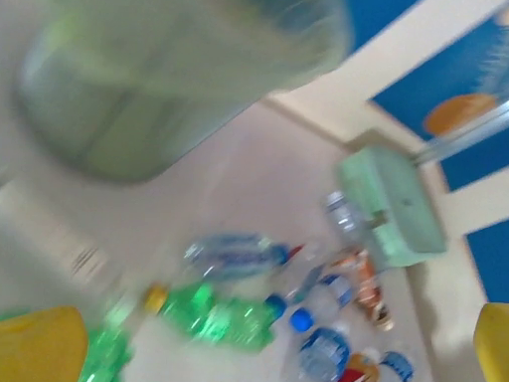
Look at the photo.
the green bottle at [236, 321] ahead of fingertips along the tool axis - 26.3 centimetres
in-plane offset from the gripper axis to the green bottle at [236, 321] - 4.6 centimetres to the left, 26.8 centimetres down
